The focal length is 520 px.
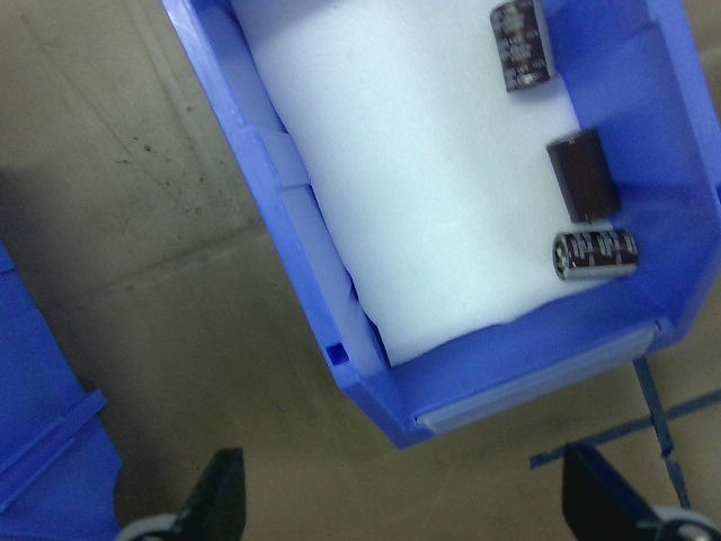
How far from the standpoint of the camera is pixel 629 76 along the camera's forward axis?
263 millimetres

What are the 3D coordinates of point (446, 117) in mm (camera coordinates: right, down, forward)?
(51, -96, 328)

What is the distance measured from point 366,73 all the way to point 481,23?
0.08 m

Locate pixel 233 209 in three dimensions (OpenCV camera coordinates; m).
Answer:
(-0.092, -0.042, 0.364)

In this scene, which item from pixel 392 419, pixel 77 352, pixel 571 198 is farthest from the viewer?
pixel 77 352

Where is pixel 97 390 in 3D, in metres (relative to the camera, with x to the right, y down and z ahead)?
(-0.199, 0.090, 0.387)

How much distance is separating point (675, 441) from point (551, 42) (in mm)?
305

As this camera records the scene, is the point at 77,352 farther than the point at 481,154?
Yes

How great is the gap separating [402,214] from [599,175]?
0.12 metres

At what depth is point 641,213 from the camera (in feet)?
1.01

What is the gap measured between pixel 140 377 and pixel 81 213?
126 millimetres

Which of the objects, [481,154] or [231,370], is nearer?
[481,154]

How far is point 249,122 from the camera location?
228 mm

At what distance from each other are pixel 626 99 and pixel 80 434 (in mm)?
407

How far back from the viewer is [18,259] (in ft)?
1.22

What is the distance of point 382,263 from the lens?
1.132ft

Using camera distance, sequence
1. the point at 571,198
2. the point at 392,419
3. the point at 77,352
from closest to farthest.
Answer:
the point at 392,419 < the point at 571,198 < the point at 77,352

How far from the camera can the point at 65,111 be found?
0.35m

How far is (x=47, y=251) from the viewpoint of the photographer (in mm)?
371

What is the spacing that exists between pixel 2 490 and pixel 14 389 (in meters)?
0.07

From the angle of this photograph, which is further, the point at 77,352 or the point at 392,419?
the point at 77,352

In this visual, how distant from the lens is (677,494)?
0.40 meters

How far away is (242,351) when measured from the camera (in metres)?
0.38
